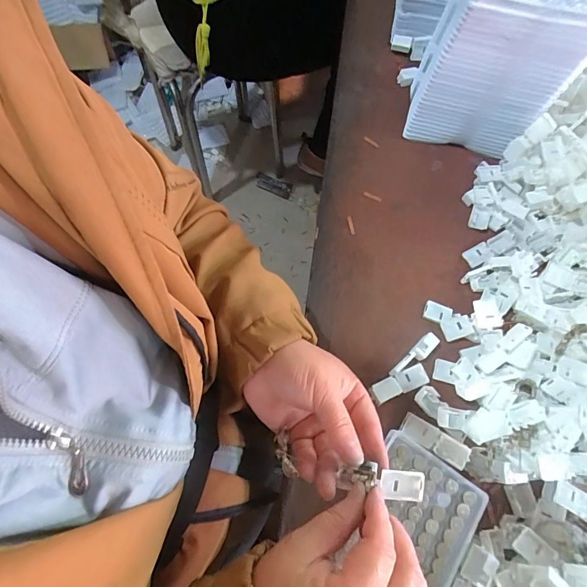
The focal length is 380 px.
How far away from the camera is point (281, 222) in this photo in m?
1.30

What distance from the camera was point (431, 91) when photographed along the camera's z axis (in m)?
0.42

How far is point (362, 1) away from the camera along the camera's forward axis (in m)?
0.59

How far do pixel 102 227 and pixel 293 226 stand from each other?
3.704 ft

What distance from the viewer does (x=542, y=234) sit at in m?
0.42

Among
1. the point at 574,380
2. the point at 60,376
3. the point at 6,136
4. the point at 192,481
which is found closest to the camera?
the point at 6,136

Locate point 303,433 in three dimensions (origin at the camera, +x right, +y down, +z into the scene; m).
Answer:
(0.008, 0.109, 0.298)

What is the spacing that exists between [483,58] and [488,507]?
1.357 feet

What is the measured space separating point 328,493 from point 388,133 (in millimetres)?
407

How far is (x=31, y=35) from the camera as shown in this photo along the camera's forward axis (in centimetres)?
17.1

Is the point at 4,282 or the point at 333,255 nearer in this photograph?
the point at 4,282

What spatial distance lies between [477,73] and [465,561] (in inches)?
17.52

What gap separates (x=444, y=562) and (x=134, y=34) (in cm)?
117.7

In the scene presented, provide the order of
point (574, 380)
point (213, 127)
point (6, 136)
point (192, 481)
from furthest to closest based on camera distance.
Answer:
point (213, 127) > point (574, 380) > point (192, 481) > point (6, 136)

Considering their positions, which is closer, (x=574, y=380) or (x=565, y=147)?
(x=574, y=380)

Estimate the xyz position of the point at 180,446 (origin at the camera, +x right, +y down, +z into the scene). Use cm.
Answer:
(-7.1, 9.5, 23.9)

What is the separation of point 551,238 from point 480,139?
14.0cm

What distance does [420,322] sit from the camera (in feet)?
1.27

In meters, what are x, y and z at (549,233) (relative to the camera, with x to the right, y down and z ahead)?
(0.278, -0.065, 0.417)

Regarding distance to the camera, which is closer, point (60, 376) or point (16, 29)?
point (16, 29)

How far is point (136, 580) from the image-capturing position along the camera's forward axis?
20.4cm

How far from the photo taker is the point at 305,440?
0.29m

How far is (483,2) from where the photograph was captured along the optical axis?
13.11 inches
